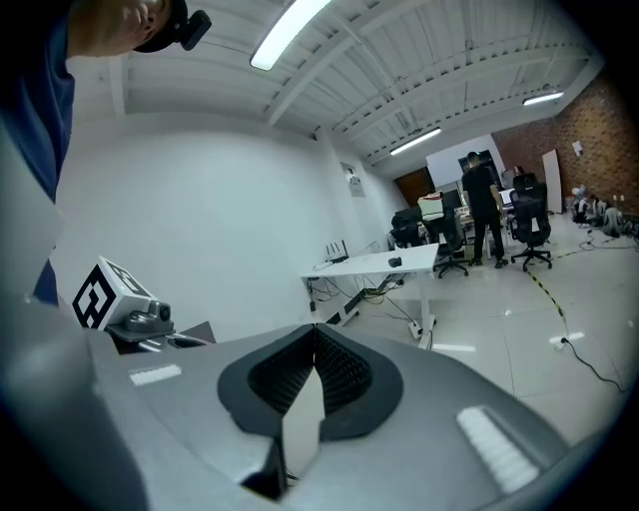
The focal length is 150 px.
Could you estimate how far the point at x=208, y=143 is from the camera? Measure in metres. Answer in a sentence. The distance between the lens and the point at x=208, y=143 is 1.069 m.
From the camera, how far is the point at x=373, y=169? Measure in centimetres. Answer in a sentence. The distance from the camera to the point at x=373, y=169 is 372.8 cm.
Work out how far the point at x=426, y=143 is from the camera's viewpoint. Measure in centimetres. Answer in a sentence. From the lens, the point at x=426, y=143 is about 281.2 cm away.
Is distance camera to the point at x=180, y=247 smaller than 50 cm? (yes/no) No.
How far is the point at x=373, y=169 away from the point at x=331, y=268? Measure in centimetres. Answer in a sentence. In the real scene, the point at x=373, y=169 and the point at x=331, y=268 are separated by 363.2 cm, point to point.
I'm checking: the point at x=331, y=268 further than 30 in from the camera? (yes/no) Yes.
